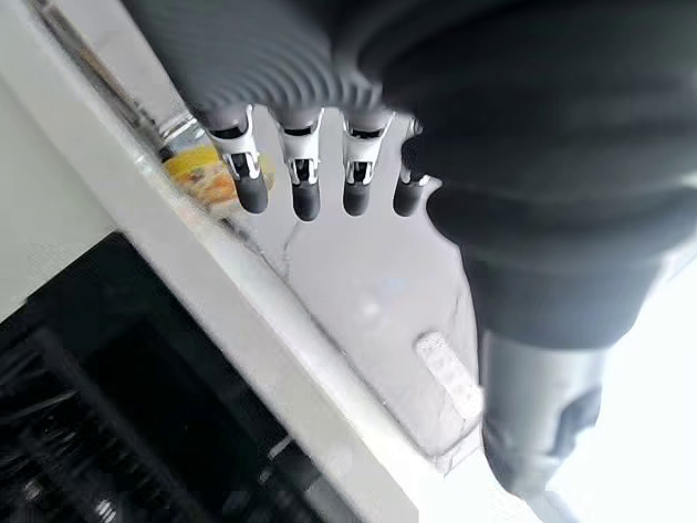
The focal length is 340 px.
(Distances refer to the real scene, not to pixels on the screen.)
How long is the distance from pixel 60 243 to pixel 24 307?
2.42 inches

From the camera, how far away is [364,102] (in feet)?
0.27

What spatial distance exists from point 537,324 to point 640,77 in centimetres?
4.7

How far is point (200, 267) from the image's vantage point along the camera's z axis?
0.27 m

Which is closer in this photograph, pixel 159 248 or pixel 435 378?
pixel 159 248

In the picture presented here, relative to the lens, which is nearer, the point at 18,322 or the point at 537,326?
the point at 537,326

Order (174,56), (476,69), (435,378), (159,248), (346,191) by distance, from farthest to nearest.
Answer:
(435,378)
(159,248)
(346,191)
(174,56)
(476,69)

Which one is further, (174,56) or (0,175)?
(0,175)

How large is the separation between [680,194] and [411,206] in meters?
0.13

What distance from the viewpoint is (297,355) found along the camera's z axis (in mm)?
275

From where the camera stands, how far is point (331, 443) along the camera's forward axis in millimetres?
259

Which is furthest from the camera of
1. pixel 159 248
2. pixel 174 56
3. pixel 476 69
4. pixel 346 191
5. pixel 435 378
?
pixel 435 378

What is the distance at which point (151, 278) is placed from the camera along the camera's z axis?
0.949 feet

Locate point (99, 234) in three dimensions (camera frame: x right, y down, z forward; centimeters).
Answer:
(-21.2, -2.2, 29.5)

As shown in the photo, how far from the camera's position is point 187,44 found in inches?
2.58

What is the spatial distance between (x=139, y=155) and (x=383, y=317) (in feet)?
2.11

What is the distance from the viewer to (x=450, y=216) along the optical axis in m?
0.07

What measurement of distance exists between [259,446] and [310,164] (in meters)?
0.24

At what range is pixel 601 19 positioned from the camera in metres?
0.04

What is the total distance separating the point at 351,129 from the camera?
13.5 cm

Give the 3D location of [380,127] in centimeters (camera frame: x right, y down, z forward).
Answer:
(1.1, -4.9, 13.1)

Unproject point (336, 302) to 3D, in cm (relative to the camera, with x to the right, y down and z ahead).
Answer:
(-3.1, 10.1, 82.9)

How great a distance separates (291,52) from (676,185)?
0.06 metres
